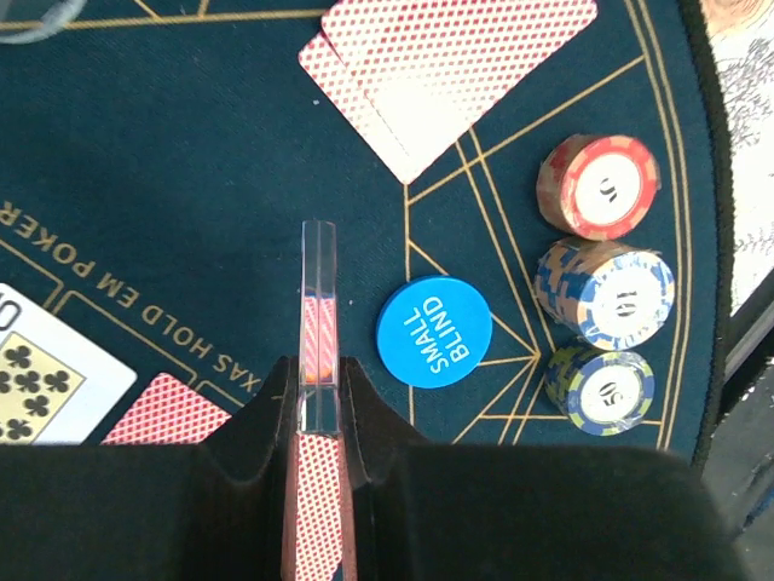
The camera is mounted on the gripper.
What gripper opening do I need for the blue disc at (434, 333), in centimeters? 5.1 centimeters
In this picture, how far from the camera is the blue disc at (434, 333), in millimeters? 219 millimeters
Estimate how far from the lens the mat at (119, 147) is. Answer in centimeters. 18.6 centimeters
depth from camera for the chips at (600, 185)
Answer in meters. 0.198 meters
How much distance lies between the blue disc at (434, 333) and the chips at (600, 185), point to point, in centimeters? 8.6 centimeters
